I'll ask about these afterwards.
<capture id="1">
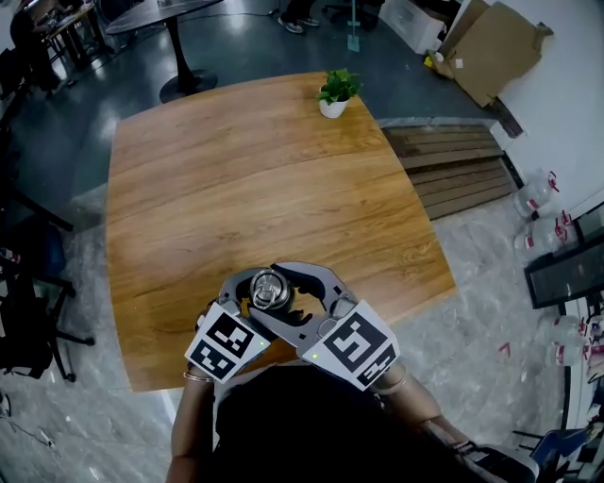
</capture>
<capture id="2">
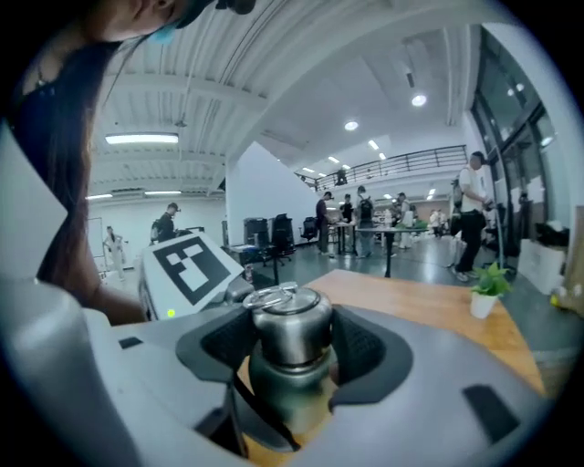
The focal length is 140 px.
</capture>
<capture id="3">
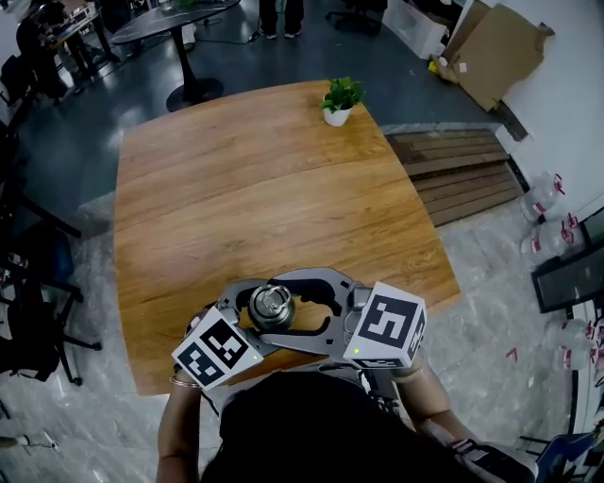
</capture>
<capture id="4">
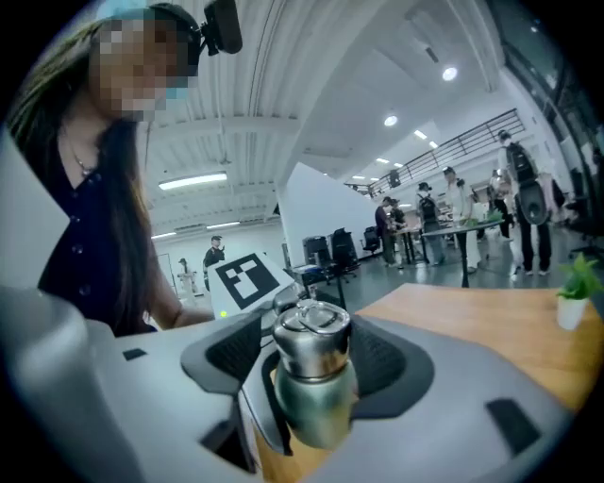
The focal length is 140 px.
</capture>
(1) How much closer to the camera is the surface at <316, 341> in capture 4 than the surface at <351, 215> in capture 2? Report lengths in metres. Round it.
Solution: 3.2 m.
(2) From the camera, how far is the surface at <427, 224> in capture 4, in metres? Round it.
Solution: About 2.0 m.
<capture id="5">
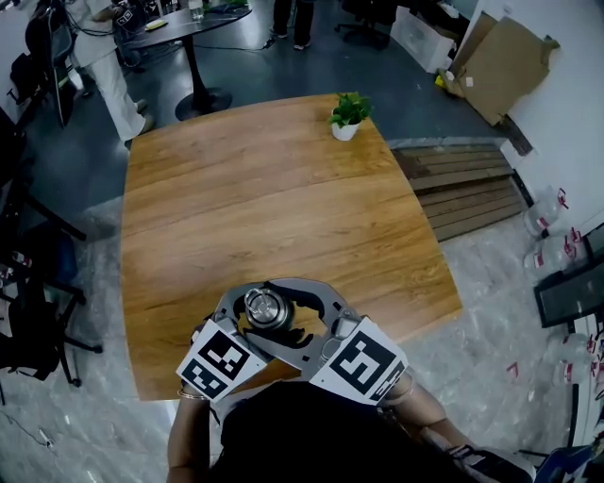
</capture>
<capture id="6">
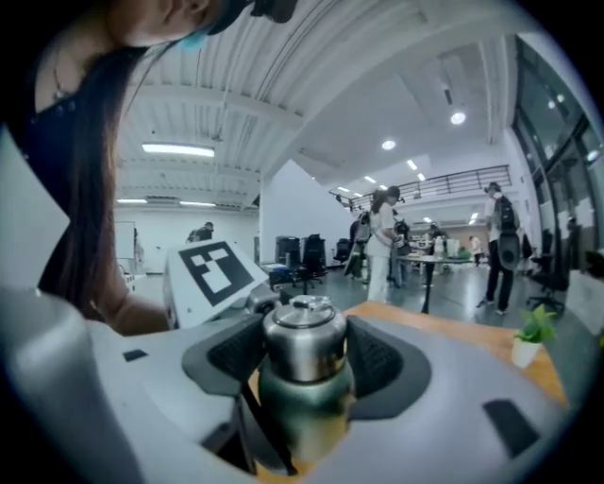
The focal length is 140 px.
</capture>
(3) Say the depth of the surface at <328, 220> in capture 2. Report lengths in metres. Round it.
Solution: About 3.4 m.
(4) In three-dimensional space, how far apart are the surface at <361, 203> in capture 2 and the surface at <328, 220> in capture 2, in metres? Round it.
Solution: About 1.0 m.
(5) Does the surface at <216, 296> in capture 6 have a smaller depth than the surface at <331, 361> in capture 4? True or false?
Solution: False.
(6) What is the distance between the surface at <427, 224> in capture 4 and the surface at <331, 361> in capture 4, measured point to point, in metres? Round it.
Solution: About 2.9 m.
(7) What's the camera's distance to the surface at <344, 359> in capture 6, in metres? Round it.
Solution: About 0.1 m.
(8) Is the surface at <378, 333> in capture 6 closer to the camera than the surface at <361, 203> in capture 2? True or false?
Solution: True.
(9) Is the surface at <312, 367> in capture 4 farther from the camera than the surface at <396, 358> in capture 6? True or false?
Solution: True.
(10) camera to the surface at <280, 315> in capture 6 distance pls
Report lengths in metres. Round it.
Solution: About 0.1 m.
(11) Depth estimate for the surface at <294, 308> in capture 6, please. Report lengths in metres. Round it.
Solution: About 0.1 m.
